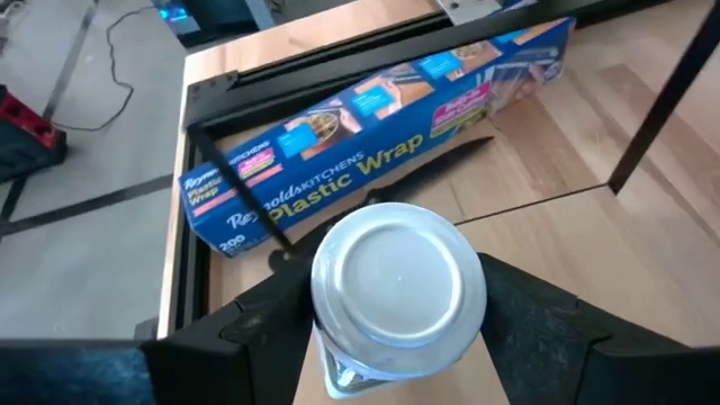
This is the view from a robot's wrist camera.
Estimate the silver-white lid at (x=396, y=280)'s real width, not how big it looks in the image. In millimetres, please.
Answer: About 43 mm.
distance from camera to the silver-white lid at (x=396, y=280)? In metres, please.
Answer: Close to 0.088 m.
